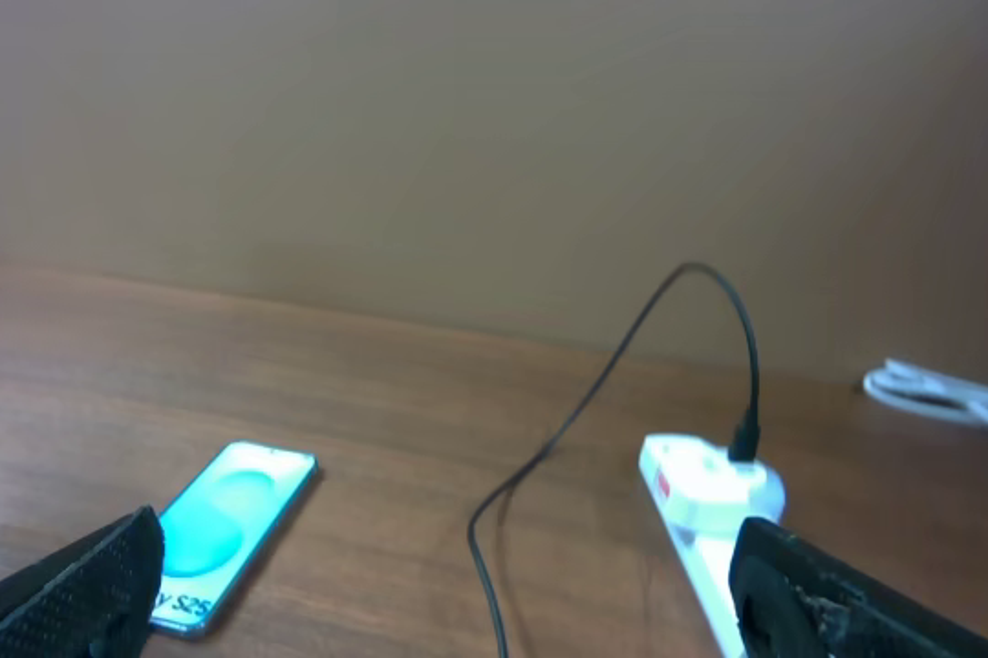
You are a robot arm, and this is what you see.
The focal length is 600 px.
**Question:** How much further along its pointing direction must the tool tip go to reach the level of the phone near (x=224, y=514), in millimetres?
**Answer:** about 206 millimetres

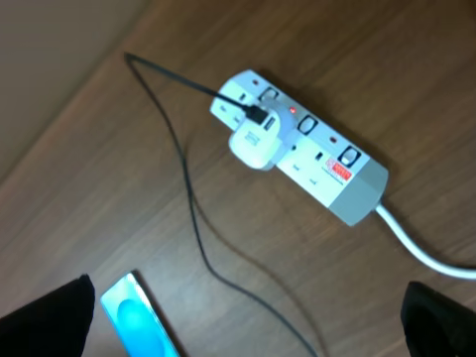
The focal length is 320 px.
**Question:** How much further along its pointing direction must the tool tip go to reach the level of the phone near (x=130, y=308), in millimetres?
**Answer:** about 239 millimetres

